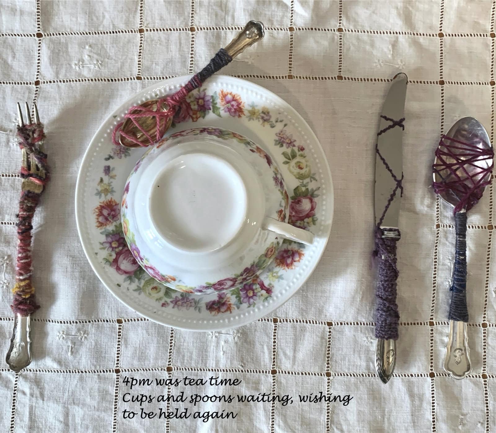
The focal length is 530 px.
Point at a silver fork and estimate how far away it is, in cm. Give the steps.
Location: (23, 322)
Edges: (19, 370), (35, 104)
Size in the image = sqrt((35 - 19)^2 + (370 - 104)^2) = 266 px
Real size ≈ 17.7 cm
Depth = focal length * real size / size in the image = 530 * 17.7 / 266 = 35.3 cm
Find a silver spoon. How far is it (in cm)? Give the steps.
Location: (459, 269)
Edges: (455, 376), (467, 117)
Size in the image = sqrt((467 - 455)^2 + (376 - 117)^2) = 259 px
Real size ≈ 17.5 cm
Depth = focal length * real size / size in the image = 530 * 17.5 / 259 = 35.8 cm
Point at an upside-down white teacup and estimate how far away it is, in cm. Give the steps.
Location: (205, 211)
Edges: (121, 212), (311, 233)
Size in the image = sqrt((311 - 121)^2 + (233 - 212)^2) = 191 px
Real size ≈ 10.7 cm
Depth = focal length * real size / size in the image = 530 * 10.7 / 191 = 29.7 cm
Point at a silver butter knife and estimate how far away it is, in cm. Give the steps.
Location: (389, 223)
Edges: (384, 382), (396, 75)
Size in the image = sqrt((396 - 384)^2 + (382 - 75)^2) = 307 px
Real size ≈ 20.5 cm
Depth = focal length * real size / size in the image = 530 * 20.5 / 307 = 35.4 cm
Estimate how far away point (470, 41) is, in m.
0.368
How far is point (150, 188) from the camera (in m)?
0.292
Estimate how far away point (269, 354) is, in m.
0.358
